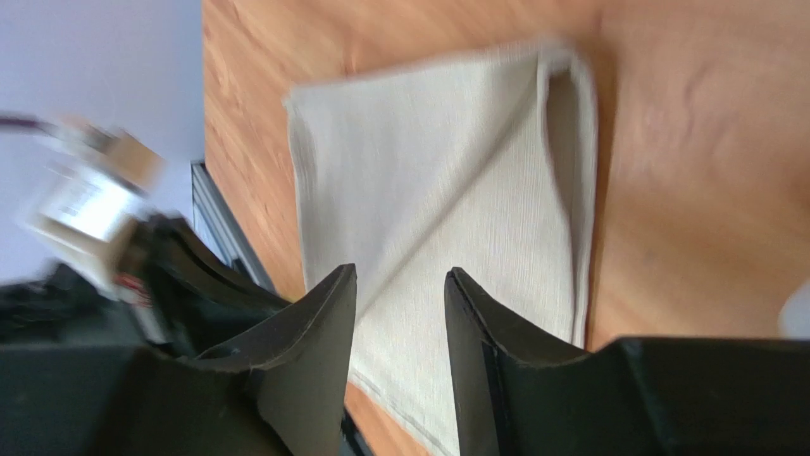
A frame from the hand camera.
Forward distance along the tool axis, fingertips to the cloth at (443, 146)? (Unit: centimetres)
9.2 centimetres
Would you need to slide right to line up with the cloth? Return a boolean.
true
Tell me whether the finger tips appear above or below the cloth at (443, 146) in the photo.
below
